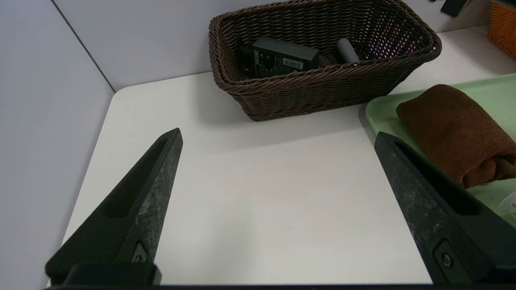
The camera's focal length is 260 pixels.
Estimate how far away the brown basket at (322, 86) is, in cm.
33.9
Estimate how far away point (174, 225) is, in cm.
31.8
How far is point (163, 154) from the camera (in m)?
0.100
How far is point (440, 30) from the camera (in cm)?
50.5
